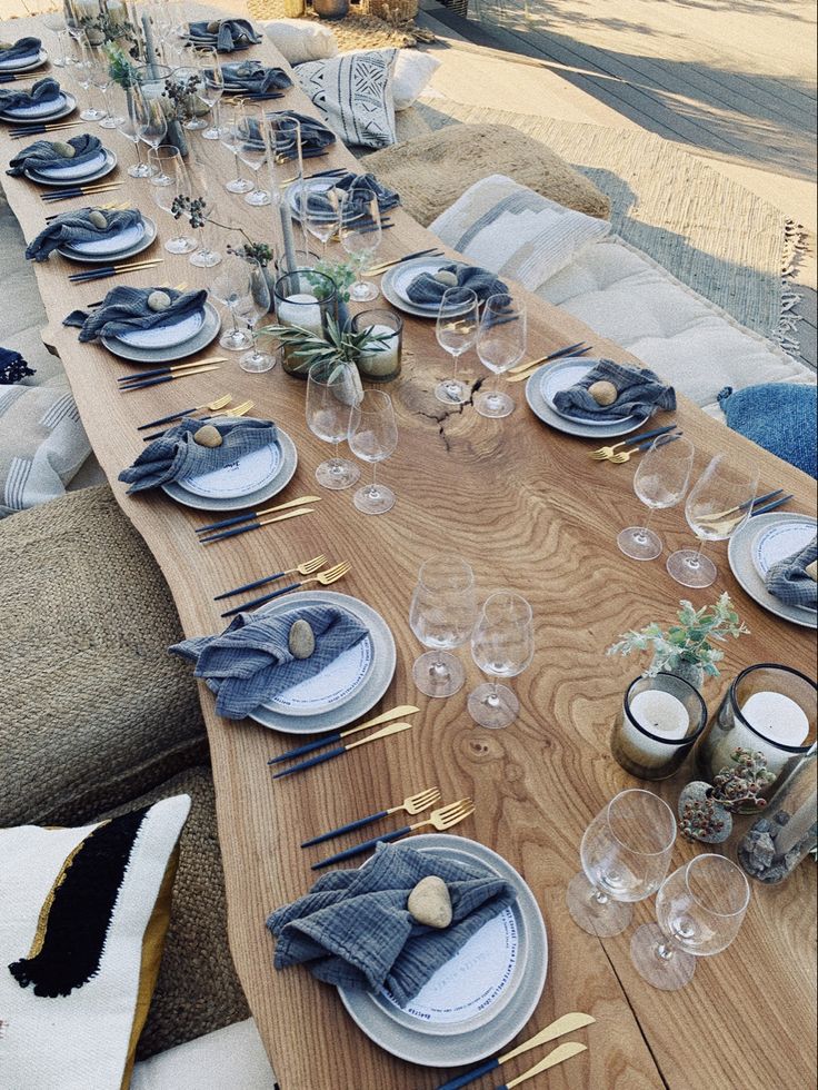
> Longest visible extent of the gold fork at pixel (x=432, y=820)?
roughly 0.21 metres
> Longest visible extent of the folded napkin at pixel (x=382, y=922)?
roughly 0.27 metres
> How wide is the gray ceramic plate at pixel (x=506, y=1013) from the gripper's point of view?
roughly 0.23 metres
